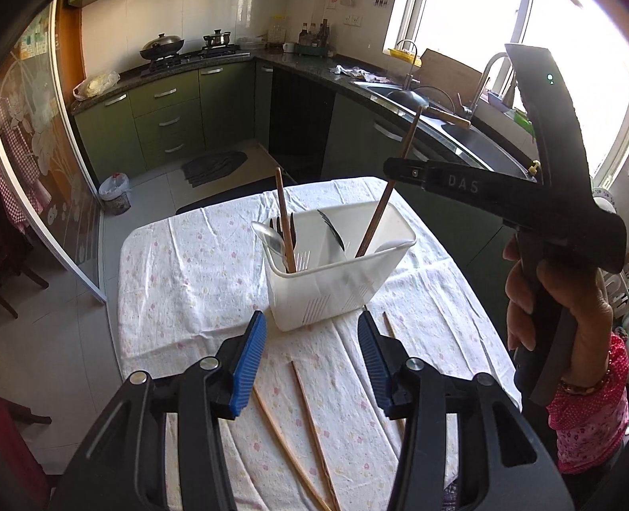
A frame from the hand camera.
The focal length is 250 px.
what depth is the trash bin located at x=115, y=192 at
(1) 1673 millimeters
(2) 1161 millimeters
2
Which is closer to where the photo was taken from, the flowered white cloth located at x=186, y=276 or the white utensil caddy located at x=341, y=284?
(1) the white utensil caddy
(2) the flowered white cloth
1
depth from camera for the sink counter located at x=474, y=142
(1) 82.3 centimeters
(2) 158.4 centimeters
1
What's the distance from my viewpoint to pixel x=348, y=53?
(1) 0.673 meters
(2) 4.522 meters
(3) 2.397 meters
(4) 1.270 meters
4
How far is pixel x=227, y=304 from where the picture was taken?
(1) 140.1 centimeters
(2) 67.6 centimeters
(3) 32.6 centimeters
3
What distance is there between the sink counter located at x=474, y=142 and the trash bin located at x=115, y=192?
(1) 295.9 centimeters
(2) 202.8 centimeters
2
